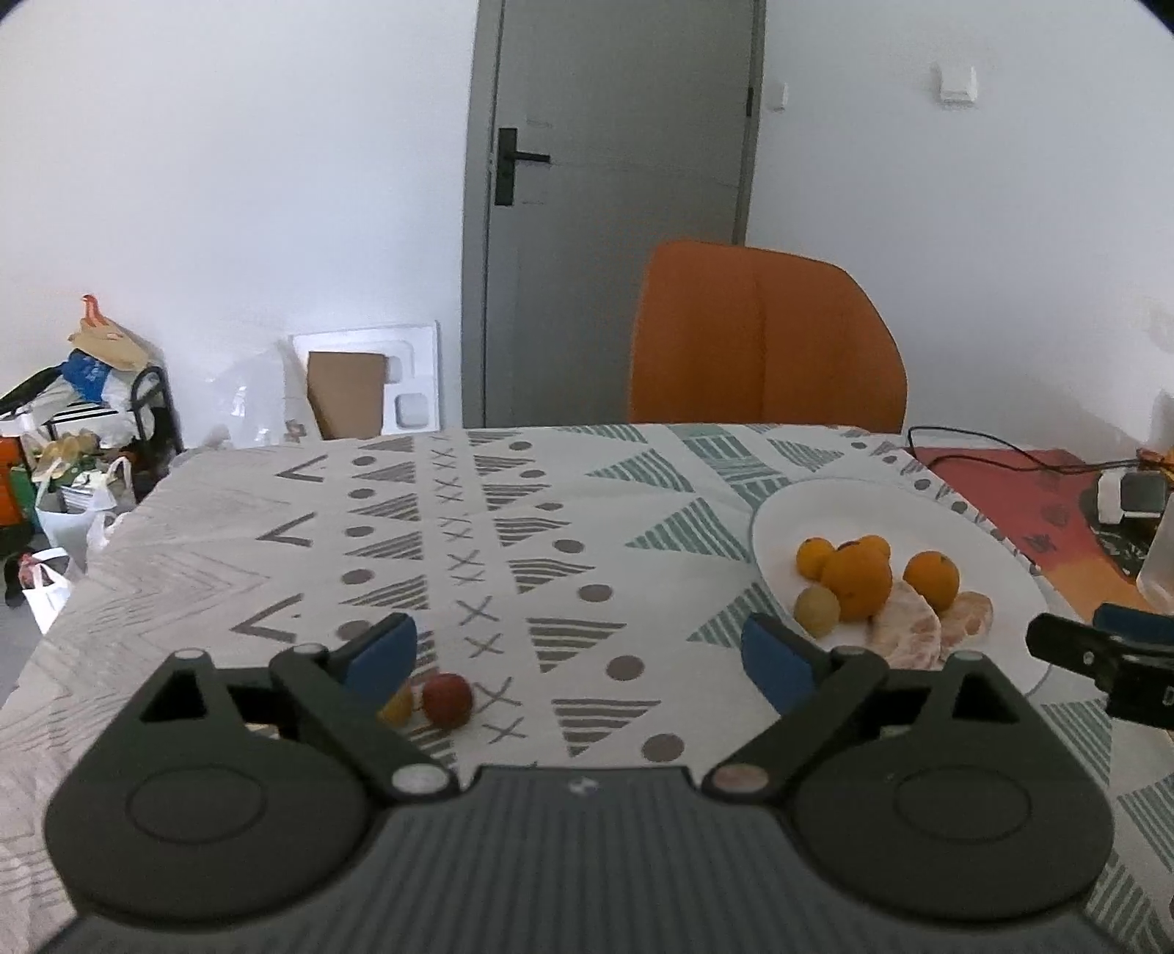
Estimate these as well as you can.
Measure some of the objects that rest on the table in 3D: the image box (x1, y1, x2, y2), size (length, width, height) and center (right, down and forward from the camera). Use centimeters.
1. red round fruit: [421, 673, 473, 729]; [2.1, 1.7, 1.8]; [-6.0, 9.8, 21.6] cm

